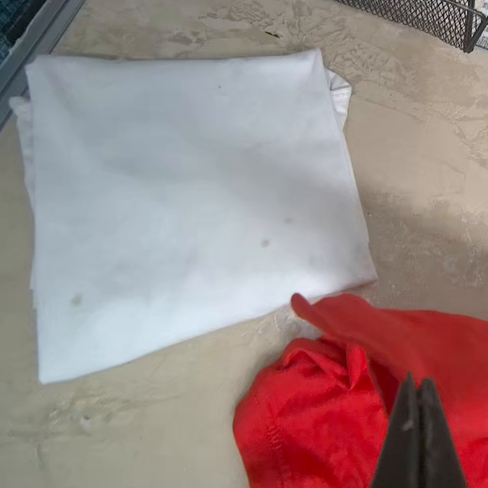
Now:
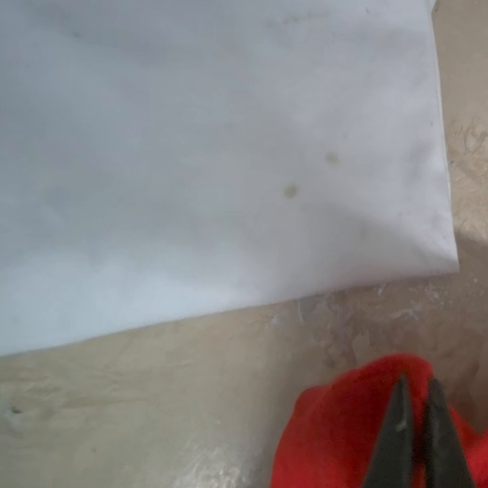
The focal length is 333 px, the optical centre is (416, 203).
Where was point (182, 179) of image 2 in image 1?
[198, 245]
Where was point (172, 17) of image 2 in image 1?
[186, 156]
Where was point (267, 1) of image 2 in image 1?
[241, 138]
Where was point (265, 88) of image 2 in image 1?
[244, 187]
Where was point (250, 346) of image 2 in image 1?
[244, 352]
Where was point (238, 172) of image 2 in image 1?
[231, 237]
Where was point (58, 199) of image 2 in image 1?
[124, 268]
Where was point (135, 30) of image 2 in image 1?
[165, 166]
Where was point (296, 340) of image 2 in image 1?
[275, 343]
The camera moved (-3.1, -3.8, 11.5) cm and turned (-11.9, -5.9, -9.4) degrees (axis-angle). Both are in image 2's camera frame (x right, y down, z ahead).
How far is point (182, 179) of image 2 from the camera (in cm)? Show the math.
Same point in image 1: (198, 245)
Lens distortion: small
Without the rotation = (198, 245) rotated by (11.9, 5.9, 9.4) degrees = (245, 144)
Disparity in x = 245 - 182 = 63 px
Pixels from centre = 245 - 416 = -171 px
Depth = (focal length * move right - pixels from centre * move ahead) / disparity = (333 * (-3.1) - (-171) * 11.5) / 63 = (-1032.3 - (-1966.5)) / 63 = 934.2 / 63 = 14.8 cm
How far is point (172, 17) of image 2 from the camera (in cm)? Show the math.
Same point in image 1: (186, 156)
Lens distortion: small, but non-square pixels can throw off triangulation
Depth ≈ 15.2 cm
